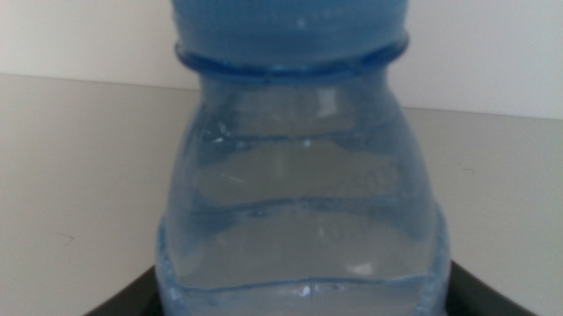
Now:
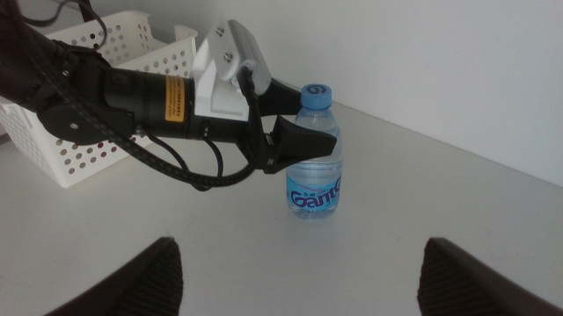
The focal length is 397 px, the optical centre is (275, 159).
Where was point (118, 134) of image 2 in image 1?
moved
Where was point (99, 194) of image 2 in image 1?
out of view
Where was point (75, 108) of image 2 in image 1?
moved
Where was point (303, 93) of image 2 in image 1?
moved
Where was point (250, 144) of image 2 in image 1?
moved
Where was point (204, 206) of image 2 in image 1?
out of view
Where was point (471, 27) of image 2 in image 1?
out of view
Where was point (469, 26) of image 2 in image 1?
out of view
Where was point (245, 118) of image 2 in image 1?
moved
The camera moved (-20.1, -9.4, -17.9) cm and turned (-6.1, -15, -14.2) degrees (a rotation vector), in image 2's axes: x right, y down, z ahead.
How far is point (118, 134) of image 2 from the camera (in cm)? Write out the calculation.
Same point in image 1: it moved, so can't triangulate
Estimated depth ≈ 29.1 cm
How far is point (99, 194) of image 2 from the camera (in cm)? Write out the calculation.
Same point in image 1: out of view, so can't triangulate
Estimated depth ≈ 52.9 cm
